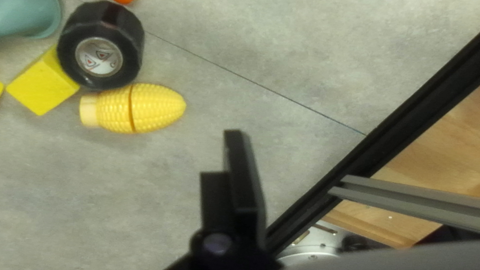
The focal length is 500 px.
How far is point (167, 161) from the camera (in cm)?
44.5
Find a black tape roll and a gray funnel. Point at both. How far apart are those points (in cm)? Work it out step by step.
Black tape roll: at (102, 36), depth ≈ 32.2 cm
Gray funnel: at (21, 11), depth ≈ 32.3 cm
Gap in the image plane ≈ 5.5 cm
Depth gap = 32.3 - 32.2 = 0.1 cm
Straight-line distance = √(gap in the image plane² + depth gap²) = √(5.5² + 0.1²) = 5.5 cm
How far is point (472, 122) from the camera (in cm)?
39.9
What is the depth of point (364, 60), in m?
0.367
